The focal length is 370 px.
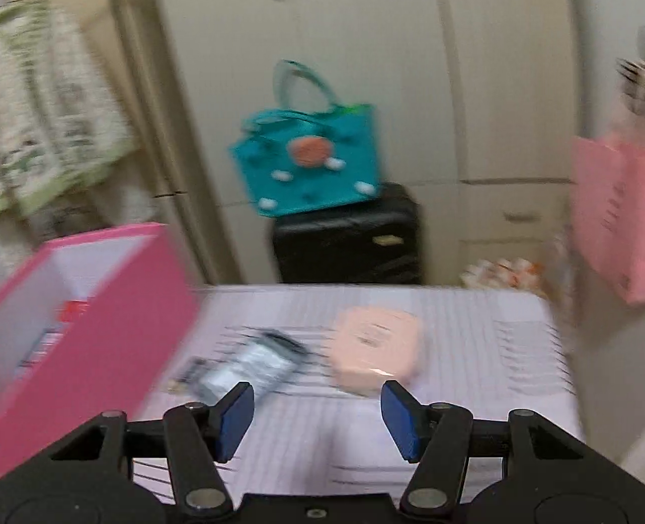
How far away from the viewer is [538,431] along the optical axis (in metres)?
0.075

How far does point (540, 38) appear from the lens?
0.708 meters

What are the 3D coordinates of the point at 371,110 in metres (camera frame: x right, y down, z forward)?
(0.116, -0.366, 0.851)

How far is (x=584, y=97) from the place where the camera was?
757 millimetres

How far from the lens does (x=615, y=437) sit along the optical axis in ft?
1.952

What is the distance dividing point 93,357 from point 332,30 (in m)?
0.878

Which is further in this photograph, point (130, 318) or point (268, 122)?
point (268, 122)

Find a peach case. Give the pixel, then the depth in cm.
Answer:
[376,343], 27.7 cm

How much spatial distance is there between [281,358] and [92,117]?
3.488 feet

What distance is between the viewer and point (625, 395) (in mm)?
582

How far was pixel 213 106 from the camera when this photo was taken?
3.099 ft

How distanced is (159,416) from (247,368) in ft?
0.291

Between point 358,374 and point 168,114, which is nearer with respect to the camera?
point 358,374

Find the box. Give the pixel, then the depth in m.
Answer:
[69, 335], 0.221 m

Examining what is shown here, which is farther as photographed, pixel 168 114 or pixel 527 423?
pixel 168 114

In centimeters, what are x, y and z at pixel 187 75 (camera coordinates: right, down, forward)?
(-36.4, -52.5, 90.0)

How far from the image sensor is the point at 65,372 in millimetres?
212

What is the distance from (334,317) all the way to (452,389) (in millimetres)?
135

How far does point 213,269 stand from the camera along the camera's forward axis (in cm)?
138.8
